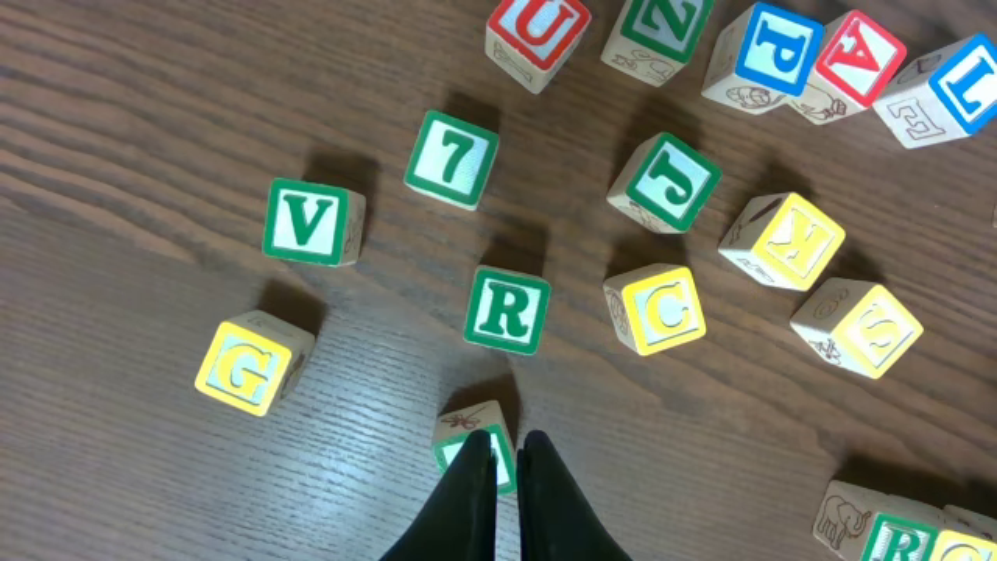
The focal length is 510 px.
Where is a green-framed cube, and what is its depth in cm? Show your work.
Position in the image: (452, 162)
Edge pixels: (414, 146), (489, 174)
Size in the image = sqrt((489 - 414)^2 + (174 - 146)^2) = 80 px
Real size ≈ 3.0 cm
Distance = focal length * real size / size in the image = 510 * 3.0 / 80 = 19.1 cm
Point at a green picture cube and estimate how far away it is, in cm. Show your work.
Position in the image: (313, 231)
Edge pixels: (266, 215), (361, 231)
Size in the image = sqrt((361 - 266)^2 + (231 - 215)^2) = 96 px
Real size ≈ 3.6 cm
Distance = focal length * real size / size in the image = 510 * 3.6 / 96 = 19.1 cm
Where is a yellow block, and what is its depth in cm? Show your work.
Position in the image: (659, 296)
Edge pixels: (653, 276), (674, 345)
Size in the image = sqrt((674 - 653)^2 + (345 - 276)^2) = 72 px
Real size ≈ 2.9 cm
Distance = focal length * real size / size in the image = 510 * 2.9 / 72 = 20.5 cm
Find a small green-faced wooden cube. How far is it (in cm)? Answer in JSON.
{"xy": [479, 418], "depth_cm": 21.5}
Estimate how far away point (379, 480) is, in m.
0.233
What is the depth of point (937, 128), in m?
0.212
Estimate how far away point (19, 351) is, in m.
0.220
